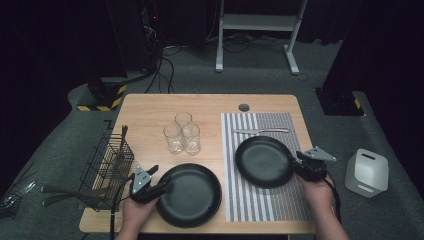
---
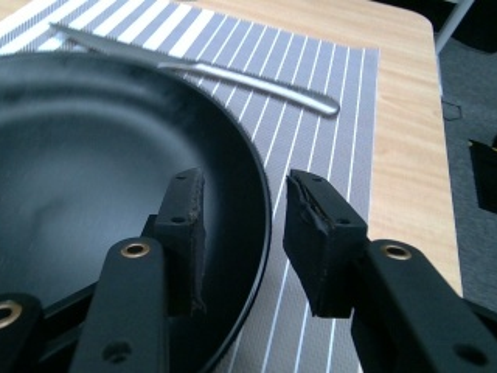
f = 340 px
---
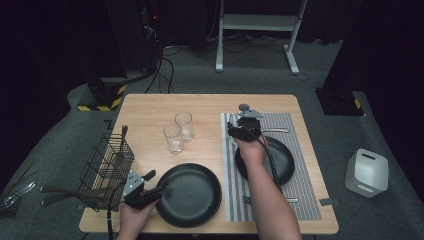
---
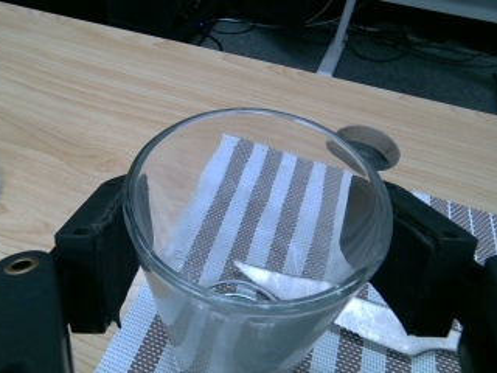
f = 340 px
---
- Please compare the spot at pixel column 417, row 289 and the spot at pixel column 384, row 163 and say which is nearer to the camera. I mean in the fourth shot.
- Looks like the spot at pixel column 417, row 289.
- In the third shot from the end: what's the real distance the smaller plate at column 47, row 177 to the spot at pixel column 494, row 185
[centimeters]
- ~136.0 centimeters
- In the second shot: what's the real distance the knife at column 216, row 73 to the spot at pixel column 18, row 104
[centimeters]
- About 13.3 centimeters.
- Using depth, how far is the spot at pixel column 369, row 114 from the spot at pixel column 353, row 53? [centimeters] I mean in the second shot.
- About 8.2 centimeters.
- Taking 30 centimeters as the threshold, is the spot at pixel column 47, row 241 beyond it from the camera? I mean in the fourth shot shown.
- no
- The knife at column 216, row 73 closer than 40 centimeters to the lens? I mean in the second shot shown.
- yes
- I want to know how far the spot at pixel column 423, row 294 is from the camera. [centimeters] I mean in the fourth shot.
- Roughly 7.5 centimeters.
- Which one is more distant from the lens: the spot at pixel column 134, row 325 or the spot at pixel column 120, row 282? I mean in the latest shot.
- the spot at pixel column 134, row 325
